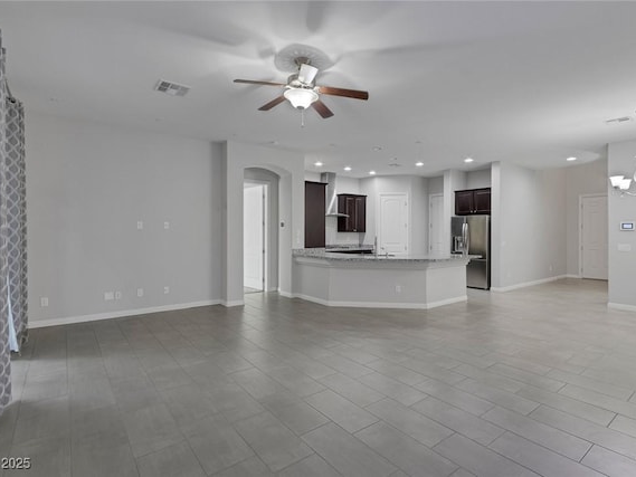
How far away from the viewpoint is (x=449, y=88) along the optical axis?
12.6ft

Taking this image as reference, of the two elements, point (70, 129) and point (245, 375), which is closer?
point (245, 375)

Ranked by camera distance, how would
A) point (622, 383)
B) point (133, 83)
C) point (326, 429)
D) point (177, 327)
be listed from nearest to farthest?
point (326, 429)
point (622, 383)
point (133, 83)
point (177, 327)

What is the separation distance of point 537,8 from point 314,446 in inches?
129

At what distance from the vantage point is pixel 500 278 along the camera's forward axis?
808 centimetres

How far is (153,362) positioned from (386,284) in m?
3.81

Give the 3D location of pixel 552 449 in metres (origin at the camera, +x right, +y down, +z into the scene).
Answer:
(1.44, 1.29, 2.14)

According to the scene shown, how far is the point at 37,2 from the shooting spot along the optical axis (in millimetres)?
2499

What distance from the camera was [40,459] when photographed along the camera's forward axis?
6.97 ft

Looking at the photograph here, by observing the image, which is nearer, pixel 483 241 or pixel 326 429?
pixel 326 429

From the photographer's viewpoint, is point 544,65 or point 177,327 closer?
point 544,65

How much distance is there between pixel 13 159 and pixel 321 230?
551cm

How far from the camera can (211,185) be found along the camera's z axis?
6.34 metres

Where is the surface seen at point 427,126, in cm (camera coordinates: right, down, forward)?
(166, -169, 532)

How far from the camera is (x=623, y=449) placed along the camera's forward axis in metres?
2.13

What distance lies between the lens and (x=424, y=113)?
4.69m

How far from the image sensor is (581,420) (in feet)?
8.09

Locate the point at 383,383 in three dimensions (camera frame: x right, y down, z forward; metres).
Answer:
(0.58, 1.27, 3.09)

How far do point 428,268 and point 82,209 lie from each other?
5.44m

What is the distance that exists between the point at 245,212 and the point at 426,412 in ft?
22.1

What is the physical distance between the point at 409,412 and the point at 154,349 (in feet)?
9.46

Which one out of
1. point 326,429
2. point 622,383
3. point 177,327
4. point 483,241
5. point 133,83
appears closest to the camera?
point 326,429

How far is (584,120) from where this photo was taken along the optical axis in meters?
4.83
